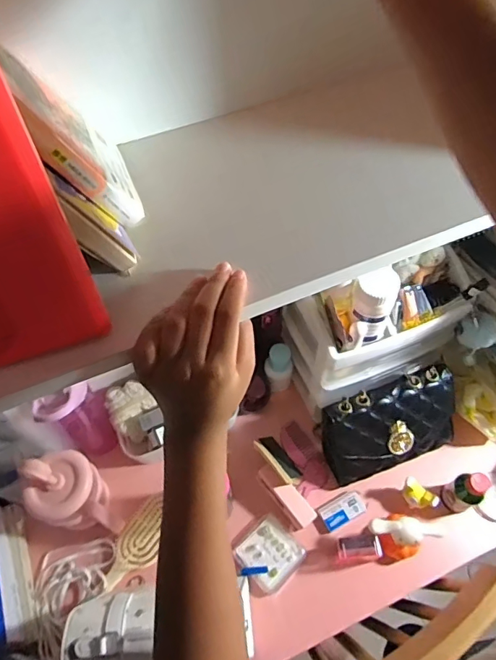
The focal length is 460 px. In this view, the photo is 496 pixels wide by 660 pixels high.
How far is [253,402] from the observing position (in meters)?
0.764

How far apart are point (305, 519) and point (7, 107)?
0.648 m

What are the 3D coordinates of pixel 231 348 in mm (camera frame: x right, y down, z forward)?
(-12, 13, 316)

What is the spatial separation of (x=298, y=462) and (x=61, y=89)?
24.00 inches

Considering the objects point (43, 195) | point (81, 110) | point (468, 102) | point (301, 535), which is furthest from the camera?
point (301, 535)

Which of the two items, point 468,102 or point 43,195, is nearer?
point 43,195

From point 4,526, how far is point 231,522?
1.098 feet

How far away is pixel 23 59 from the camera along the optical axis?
354mm

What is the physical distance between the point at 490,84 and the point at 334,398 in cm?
50.9

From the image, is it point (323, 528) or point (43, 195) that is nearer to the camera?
point (43, 195)

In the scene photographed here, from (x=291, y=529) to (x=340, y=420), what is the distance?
0.633 feet

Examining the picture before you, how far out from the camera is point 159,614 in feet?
1.103

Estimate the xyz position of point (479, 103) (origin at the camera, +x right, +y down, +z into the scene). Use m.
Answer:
(0.129, -0.126, 0.256)

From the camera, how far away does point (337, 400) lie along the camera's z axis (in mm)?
697

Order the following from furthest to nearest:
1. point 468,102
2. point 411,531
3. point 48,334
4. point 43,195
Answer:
point 411,531
point 48,334
point 468,102
point 43,195

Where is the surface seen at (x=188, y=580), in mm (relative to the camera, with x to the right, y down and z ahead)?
(-43, 180, 330)

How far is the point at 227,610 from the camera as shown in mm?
331

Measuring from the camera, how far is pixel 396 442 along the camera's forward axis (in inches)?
27.57

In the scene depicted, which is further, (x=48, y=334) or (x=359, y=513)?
(x=359, y=513)

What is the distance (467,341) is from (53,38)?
618 mm

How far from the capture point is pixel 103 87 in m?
0.391

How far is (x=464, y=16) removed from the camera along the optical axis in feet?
0.799

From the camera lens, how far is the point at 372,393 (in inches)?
27.76
